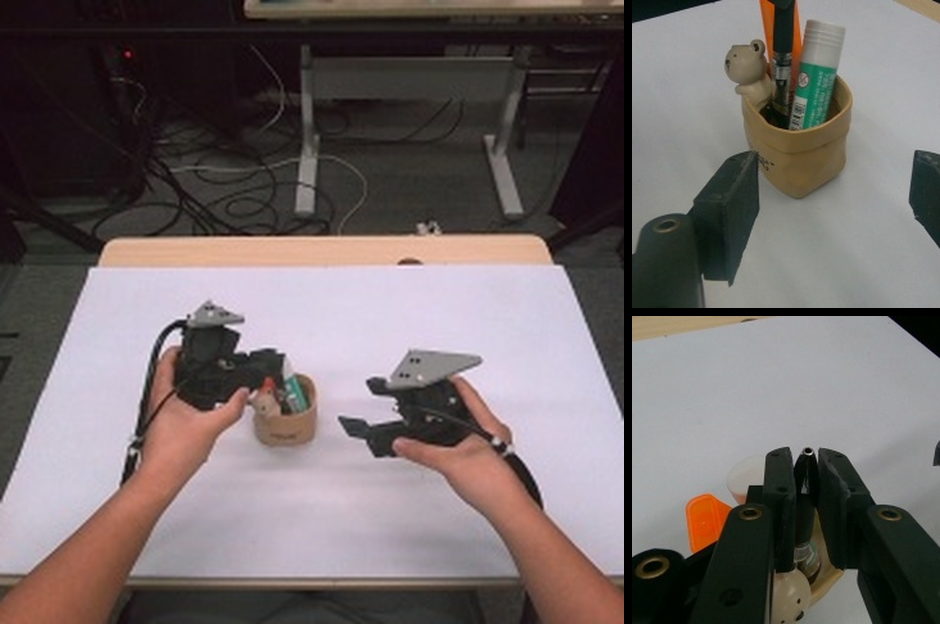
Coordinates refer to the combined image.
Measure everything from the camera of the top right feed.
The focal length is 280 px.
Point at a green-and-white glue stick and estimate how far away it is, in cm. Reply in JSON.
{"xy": [814, 71], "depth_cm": 16.9}
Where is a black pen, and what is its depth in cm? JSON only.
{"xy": [782, 63], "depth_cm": 17.3}
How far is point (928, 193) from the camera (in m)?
0.090
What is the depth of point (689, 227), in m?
0.064
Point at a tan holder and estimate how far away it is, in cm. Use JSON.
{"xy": [798, 154], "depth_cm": 17.4}
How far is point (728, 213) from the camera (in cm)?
6.9
